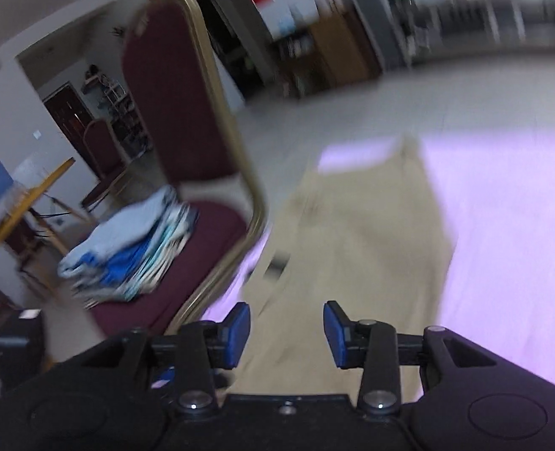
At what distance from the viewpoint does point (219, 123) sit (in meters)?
0.575

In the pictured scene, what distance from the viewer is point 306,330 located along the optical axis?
1.203 ft

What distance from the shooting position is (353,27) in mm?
1869

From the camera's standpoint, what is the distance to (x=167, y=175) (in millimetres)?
819

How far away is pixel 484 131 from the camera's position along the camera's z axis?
3.542 ft

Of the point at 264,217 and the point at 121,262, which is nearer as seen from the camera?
the point at 121,262

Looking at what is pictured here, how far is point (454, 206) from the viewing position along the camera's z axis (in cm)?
39.2

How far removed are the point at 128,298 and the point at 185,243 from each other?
0.152 meters

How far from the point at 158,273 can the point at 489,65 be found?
7.150 ft

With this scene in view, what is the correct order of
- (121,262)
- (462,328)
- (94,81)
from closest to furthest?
(462,328) → (121,262) → (94,81)

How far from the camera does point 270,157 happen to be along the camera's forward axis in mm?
1948

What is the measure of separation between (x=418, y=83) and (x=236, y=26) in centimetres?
287.4

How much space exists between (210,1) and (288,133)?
9.598ft

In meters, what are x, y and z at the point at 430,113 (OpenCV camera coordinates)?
(0.773, -0.578, 1.398)

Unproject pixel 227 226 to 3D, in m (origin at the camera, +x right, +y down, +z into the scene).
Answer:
(-0.093, 0.003, 0.584)

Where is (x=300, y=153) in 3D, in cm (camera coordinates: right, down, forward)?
(12.8, -41.3, 176.6)

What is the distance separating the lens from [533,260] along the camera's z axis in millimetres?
267

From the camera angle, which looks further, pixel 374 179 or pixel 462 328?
pixel 374 179

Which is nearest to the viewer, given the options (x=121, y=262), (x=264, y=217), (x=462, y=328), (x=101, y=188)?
(x=462, y=328)

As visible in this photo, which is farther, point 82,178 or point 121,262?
point 82,178

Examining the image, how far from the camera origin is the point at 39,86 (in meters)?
3.637

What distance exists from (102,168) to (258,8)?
1.972m

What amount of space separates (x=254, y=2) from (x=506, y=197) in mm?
2876
